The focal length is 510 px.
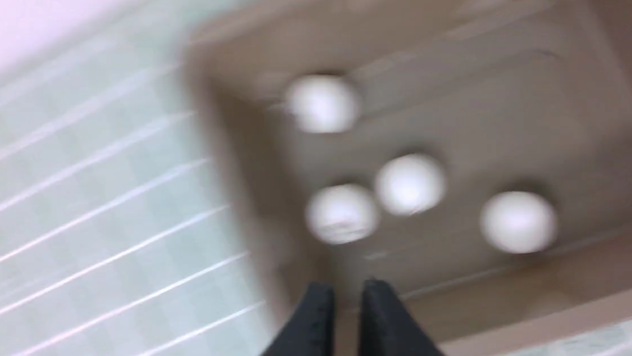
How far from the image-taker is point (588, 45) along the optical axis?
35.8 centimetres

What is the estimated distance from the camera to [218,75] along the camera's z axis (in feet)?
1.083

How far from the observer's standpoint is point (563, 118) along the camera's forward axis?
0.358 m

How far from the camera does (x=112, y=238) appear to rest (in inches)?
16.61

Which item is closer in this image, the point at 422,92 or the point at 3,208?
the point at 422,92

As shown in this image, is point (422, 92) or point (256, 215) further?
point (422, 92)

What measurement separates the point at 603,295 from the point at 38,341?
0.420 meters

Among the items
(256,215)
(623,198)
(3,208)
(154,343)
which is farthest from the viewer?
(3,208)

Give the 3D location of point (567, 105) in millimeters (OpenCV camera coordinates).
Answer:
(178, -51, 358)

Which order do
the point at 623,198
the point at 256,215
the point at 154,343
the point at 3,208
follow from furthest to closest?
the point at 3,208, the point at 154,343, the point at 623,198, the point at 256,215

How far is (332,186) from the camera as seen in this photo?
1.230ft

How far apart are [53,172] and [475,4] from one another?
35.6cm

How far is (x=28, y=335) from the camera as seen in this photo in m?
0.430

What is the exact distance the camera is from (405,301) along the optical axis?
1.194 feet

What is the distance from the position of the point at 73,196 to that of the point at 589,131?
15.83 inches

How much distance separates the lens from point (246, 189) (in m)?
0.304

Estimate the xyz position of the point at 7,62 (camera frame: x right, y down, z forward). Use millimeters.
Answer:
(-245, -92, 419)

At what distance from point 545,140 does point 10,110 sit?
0.434 meters

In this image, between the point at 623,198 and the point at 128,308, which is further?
the point at 128,308

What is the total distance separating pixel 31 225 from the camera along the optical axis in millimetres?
438

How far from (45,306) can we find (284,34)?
0.995ft

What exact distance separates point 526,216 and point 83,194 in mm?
344

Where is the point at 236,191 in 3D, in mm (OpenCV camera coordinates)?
(-46, 8, 300)
